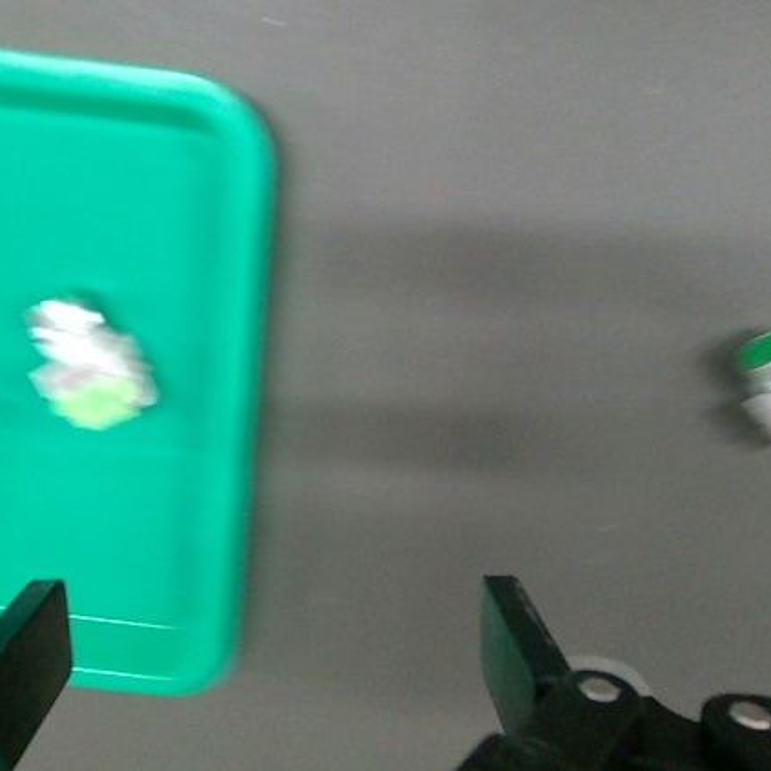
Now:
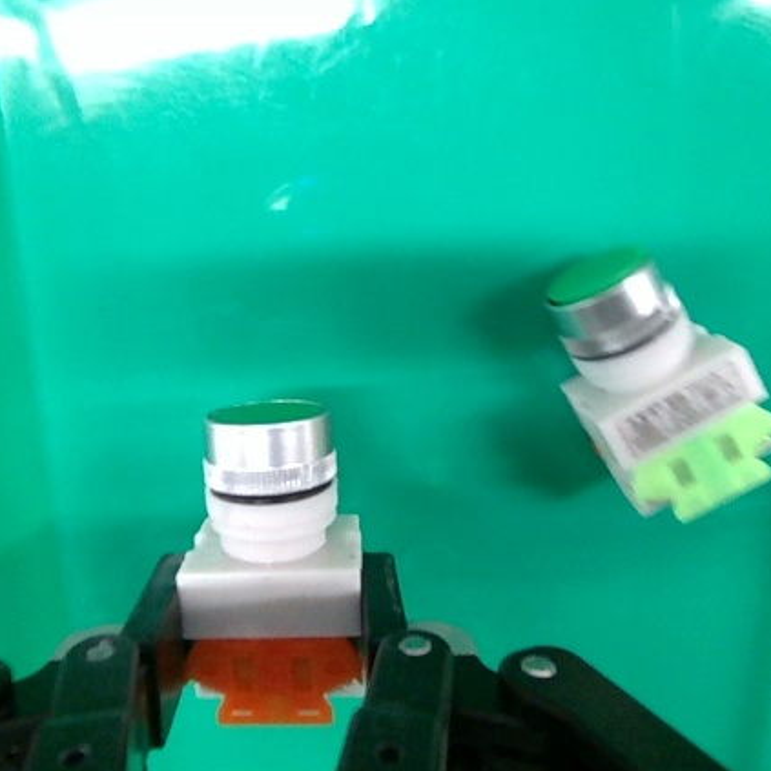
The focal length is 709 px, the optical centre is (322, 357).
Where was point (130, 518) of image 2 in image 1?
out of view
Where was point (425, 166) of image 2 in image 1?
out of view
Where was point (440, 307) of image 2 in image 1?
[0, 304]
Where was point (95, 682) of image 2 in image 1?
on the gripper
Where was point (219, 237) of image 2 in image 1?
out of view
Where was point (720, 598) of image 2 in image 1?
[162, 483]
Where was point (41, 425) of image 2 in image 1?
out of view
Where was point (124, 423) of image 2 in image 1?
out of view
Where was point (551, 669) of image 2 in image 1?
on the gripper
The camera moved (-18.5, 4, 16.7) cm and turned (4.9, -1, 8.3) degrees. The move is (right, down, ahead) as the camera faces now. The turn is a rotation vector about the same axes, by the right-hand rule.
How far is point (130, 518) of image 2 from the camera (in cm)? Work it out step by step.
In image 1: out of view, so can't triangulate
Estimated depth: about 20.1 cm
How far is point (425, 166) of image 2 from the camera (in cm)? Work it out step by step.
In image 1: out of view, so can't triangulate
Estimated depth: about 17.5 cm
